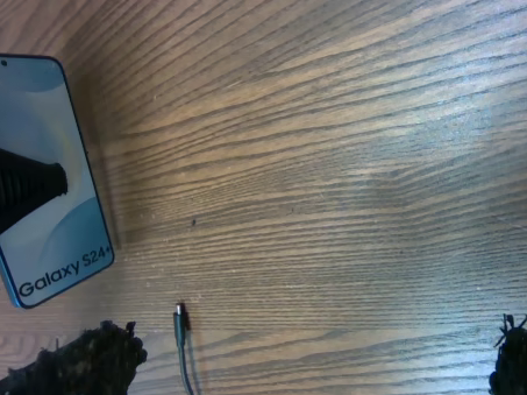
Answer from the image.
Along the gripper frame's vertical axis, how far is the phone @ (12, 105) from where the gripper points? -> up: 0.033 m
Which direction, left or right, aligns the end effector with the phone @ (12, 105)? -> left
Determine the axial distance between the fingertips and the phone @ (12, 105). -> 0.163 m
